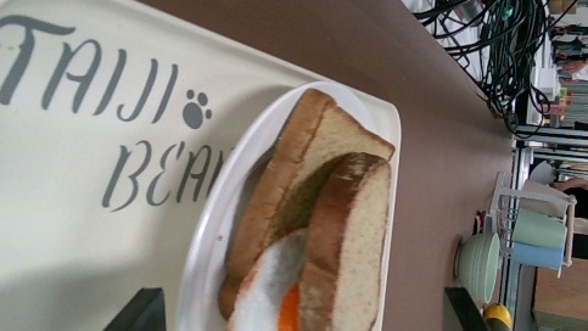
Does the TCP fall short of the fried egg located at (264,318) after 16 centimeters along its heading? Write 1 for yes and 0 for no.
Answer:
0
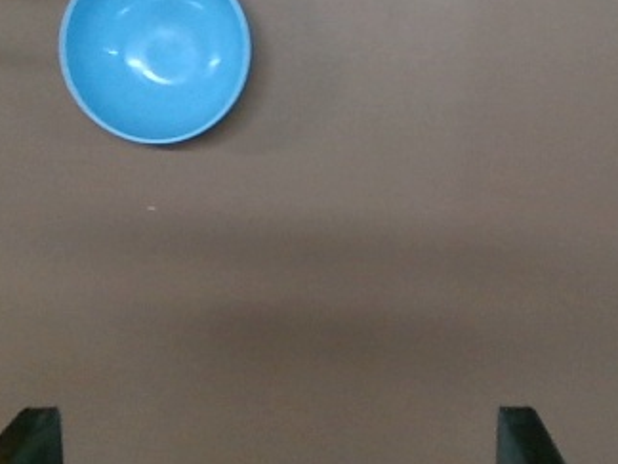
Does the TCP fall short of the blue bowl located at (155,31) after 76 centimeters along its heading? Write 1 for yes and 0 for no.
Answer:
0
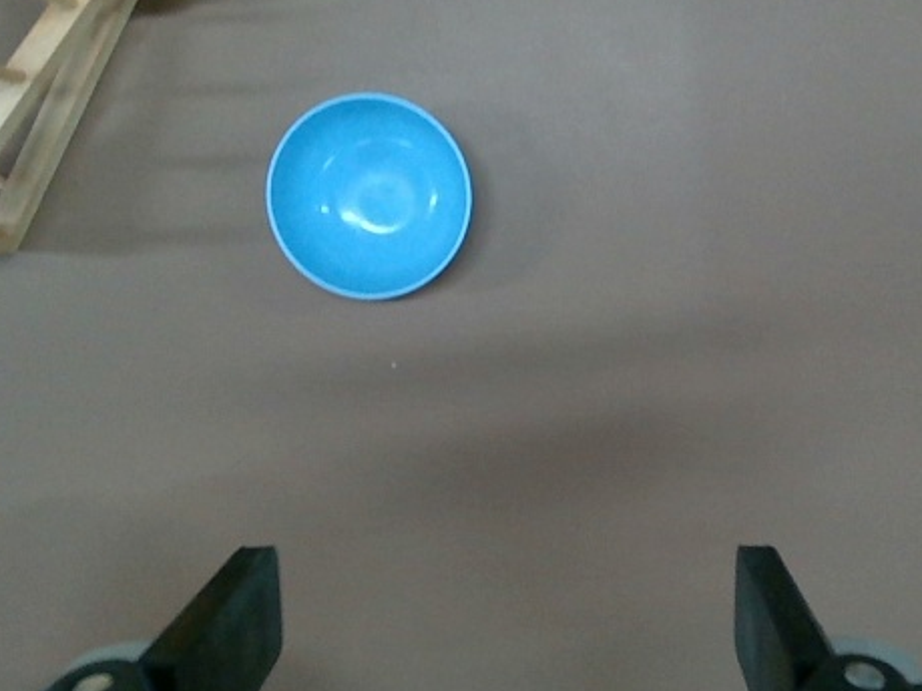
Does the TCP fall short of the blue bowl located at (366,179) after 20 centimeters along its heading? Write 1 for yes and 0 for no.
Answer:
1
